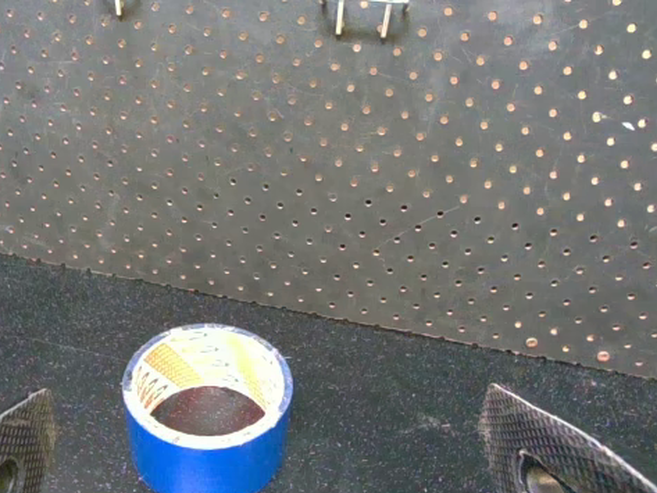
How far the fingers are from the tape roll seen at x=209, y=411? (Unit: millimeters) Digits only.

202

